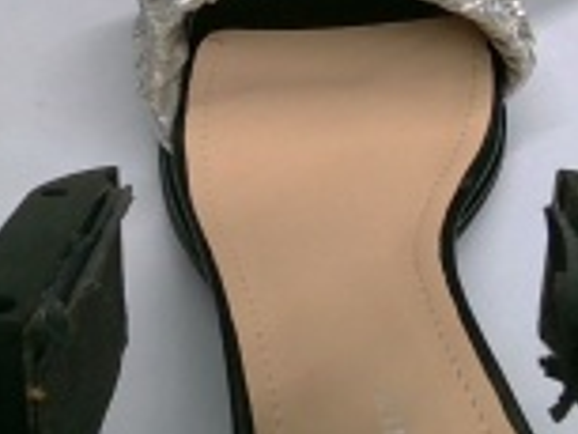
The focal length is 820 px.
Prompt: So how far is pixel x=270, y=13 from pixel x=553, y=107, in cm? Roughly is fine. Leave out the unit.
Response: 8

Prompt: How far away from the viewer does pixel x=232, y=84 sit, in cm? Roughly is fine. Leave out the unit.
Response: 20

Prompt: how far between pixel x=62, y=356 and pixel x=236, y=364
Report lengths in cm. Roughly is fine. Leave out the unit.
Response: 7

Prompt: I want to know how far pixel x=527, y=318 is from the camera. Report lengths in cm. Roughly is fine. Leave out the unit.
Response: 20

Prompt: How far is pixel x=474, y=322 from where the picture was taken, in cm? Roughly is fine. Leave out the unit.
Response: 16

